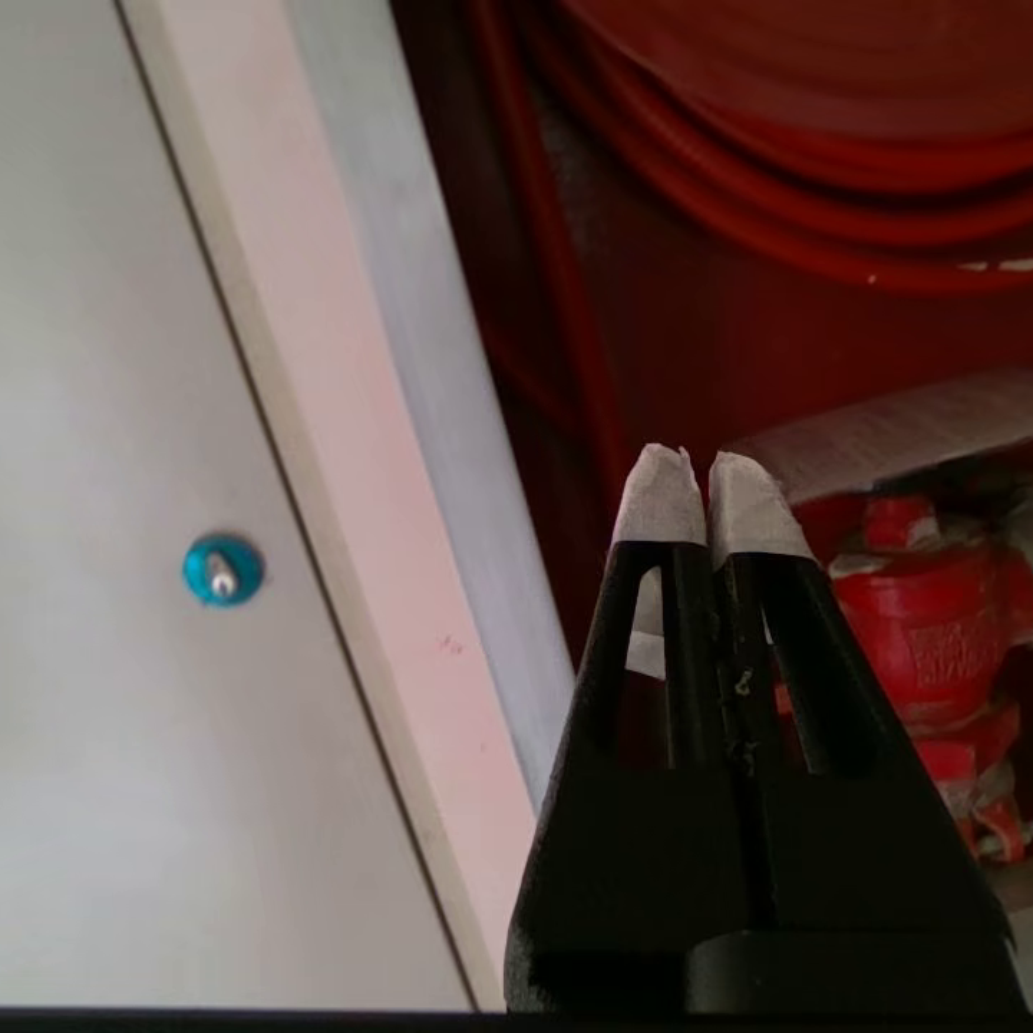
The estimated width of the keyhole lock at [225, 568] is 50 millimetres.
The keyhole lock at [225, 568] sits 603 millimetres from the camera.
